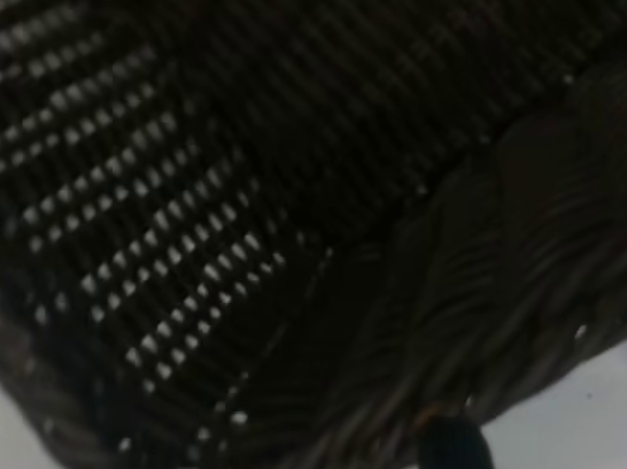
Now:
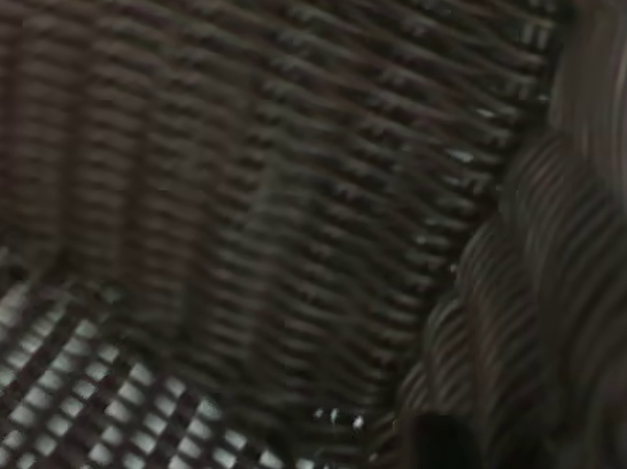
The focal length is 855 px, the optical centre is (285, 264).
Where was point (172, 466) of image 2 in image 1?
[173, 206]
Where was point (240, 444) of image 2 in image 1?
[231, 218]
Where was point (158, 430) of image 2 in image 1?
[169, 172]
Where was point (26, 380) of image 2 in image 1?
[66, 77]
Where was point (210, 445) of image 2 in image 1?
[208, 206]
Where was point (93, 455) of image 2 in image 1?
[109, 165]
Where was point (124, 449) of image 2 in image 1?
[137, 173]
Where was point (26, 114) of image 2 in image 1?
out of view
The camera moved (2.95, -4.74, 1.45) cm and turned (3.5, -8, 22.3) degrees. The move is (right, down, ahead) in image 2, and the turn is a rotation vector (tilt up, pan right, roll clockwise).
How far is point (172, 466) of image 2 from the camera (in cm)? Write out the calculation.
In image 1: (173, 206)
Lens distortion: small
Without the rotation = (173, 206) rotated by (-3.5, 8, -22.3) degrees = (287, 281)
Parallax in y = 281 - 466 = -185 px
Pixels from centre = 281 - 264 = 17 px
Depth = (focal length * move down - pixels from centre * move ahead) / parallax = (855 * (-4.74) - 17 * 1.45) / (-185) = (-4052.7 - 24.65) / (-185) = -4077.35 / (-185) = 22.0 cm
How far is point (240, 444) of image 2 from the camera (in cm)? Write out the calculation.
In image 1: (231, 218)
Lens distortion: small
Without the rotation = (231, 218) rotated by (-3.5, 8, -22.3) degrees = (344, 270)
Parallax in y = 270 - 444 = -174 px
Pixels from centre = 270 - 264 = 6 px
Depth = (focal length * move down - pixels from centre * move ahead) / parallax = (855 * (-4.74) - 6 * 1.45) / (-174) = (-4052.7 - 8.7) / (-174) = -4061.4 / (-174) = 23.3 cm
